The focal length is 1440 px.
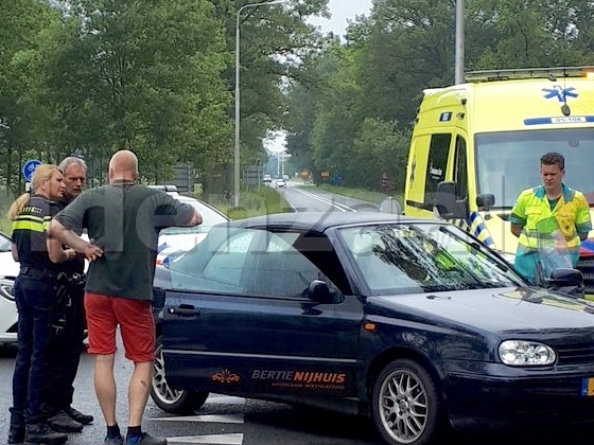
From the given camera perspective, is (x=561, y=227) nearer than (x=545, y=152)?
Yes

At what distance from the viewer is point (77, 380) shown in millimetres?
12141

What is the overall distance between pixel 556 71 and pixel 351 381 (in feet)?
28.5

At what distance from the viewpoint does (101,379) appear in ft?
29.1

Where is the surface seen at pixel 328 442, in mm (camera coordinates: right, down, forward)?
(197, 1406, 9247)

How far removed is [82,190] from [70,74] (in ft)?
90.4

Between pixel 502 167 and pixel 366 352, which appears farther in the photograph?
pixel 502 167

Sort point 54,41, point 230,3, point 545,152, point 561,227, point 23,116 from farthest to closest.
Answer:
1. point 230,3
2. point 23,116
3. point 54,41
4. point 545,152
5. point 561,227

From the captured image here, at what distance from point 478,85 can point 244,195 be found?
4453 centimetres

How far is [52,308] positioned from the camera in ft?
30.5

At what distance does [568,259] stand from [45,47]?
27.4m

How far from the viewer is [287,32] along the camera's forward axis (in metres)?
67.3

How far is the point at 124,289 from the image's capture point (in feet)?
28.8

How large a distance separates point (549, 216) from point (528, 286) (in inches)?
93.2

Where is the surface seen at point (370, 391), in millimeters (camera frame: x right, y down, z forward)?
(454, 1048, 8986)

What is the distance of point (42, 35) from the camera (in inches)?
1491

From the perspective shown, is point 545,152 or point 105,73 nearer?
point 545,152

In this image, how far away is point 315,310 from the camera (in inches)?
366

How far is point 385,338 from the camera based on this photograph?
8.83 m

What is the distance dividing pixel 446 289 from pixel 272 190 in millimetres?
61263

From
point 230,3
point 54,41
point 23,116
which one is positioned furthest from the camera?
point 230,3

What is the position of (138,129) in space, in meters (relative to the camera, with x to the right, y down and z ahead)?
(-4.07, -2.38, 36.63)

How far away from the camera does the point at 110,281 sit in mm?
8791
